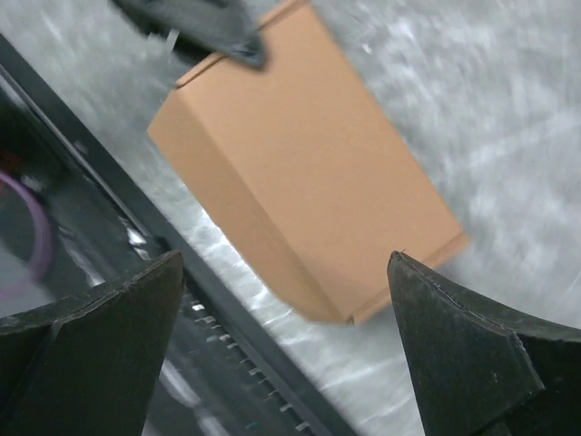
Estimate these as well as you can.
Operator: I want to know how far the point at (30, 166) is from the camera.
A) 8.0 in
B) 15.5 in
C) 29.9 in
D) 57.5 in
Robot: B) 15.5 in
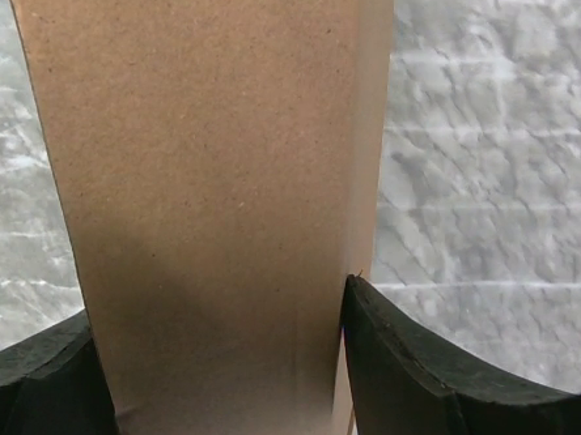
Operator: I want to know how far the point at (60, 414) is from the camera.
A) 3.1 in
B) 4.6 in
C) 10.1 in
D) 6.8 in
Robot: A) 3.1 in
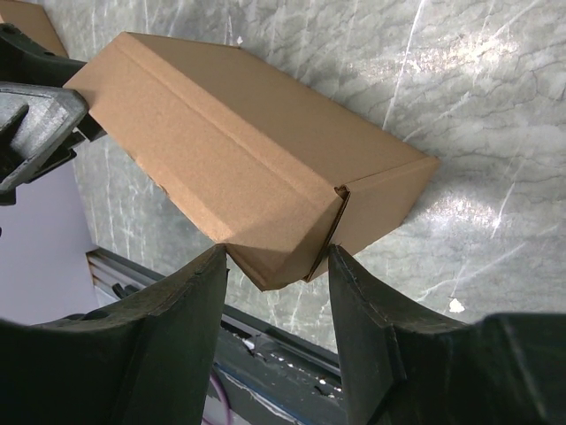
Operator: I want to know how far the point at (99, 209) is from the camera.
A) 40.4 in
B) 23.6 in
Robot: B) 23.6 in
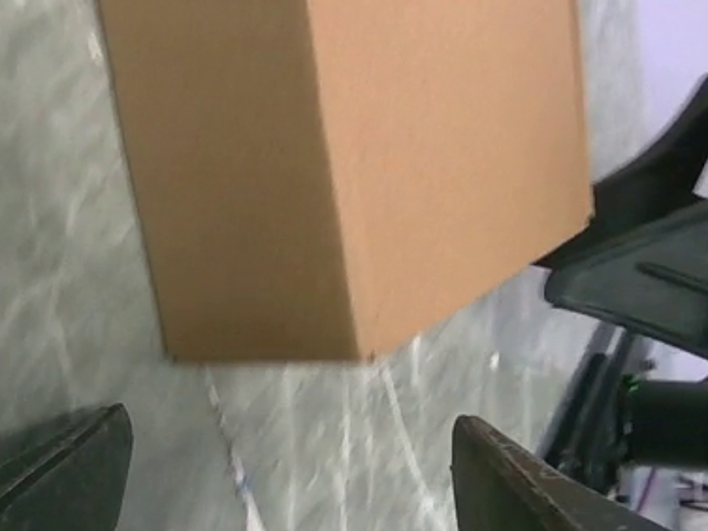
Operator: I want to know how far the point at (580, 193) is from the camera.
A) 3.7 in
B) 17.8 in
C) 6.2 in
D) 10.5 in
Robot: D) 10.5 in
